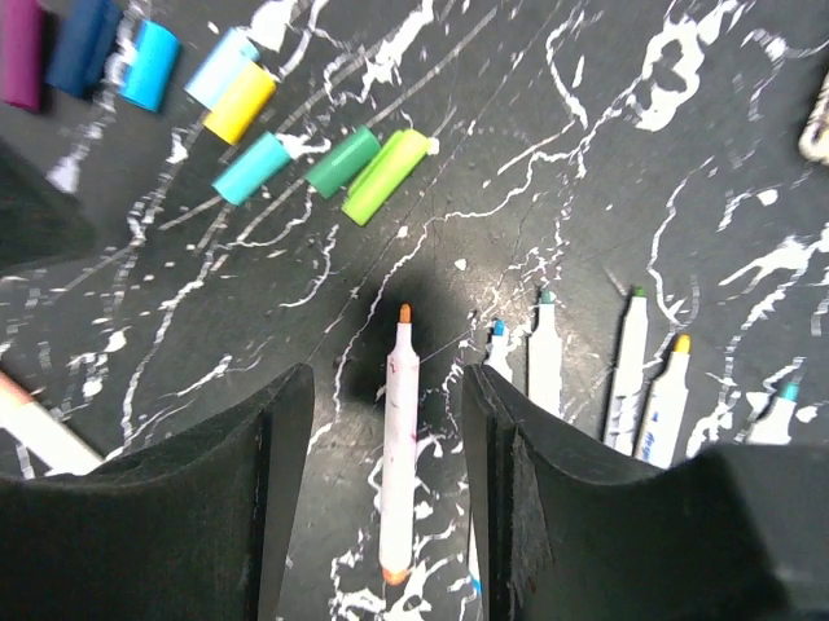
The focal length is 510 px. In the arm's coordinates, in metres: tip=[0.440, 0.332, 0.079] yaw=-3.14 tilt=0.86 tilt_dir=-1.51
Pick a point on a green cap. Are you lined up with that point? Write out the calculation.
Green cap: at (355, 152)
Spot straight below the gripper: (398, 354)
Gap right in the image ~ -0.017 m
Gap up in the image ~ 0.078 m
Image right, in the arm's axes = (cos(yaw), sin(yaw)) = (cos(-3.14), sin(-3.14)) = (-1.000, -0.002)
Image up, in the arm's axes = (-sin(yaw), cos(yaw)) = (0.002, -1.000)
Move = gap right * image right + gap up * image up = -0.017 * (-1.000, -0.002) + 0.078 * (0.002, -1.000) = (0.017, -0.078) m
Goal = tip + move = (0.440, 0.332) + (0.017, -0.078) = (0.457, 0.254) m
Length of the move = sqrt(0.017**2 + (-0.078)**2) = 0.080 m
Lined up (within 0.02 m)? 0.080 >= 0.02, so no
